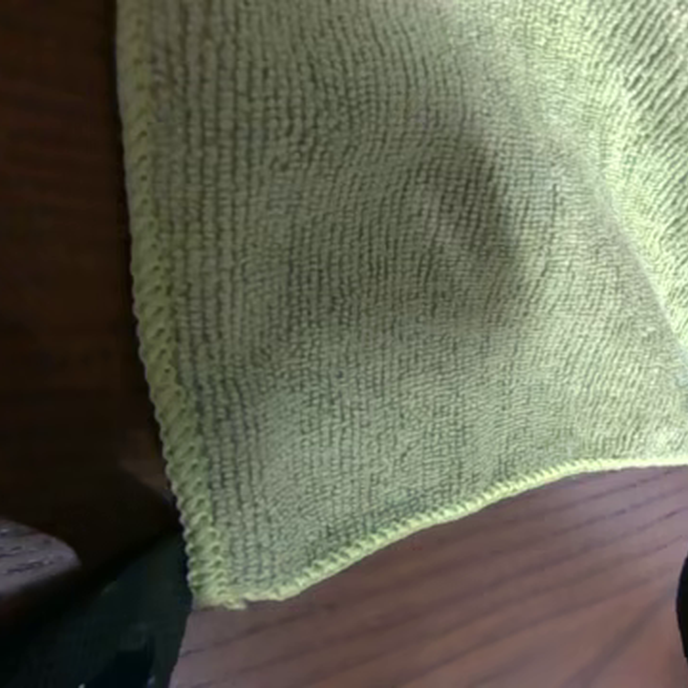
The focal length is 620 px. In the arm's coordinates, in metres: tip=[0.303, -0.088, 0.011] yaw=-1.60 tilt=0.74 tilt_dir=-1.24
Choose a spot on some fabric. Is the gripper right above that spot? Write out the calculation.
Fabric: pixel (505, 211)
Going straight down, the gripper lands at: (332, 506)
Error right in the image: about 0.034 m
Error up in the image: about 0.053 m
Image right, in the arm's axes = (cos(yaw), sin(yaw)) = (cos(-1.60), sin(-1.60)) = (-0.029, -1.000)
Image up, in the arm's axes = (-sin(yaw), cos(yaw)) = (1.000, -0.029)
Move = error right * image right + error up * image up = 0.034 * (-0.029, -1.000) + 0.053 * (1.000, -0.029) = (0.052, -0.036) m
Goal = tip + move = (0.303, -0.088) + (0.052, -0.036) = (0.355, -0.124) m
Length of the move = sqrt(0.052^2 + (-0.036)^2) = 0.063 m
Lined up (within 0.02 m)? 0.063 >= 0.02, so no
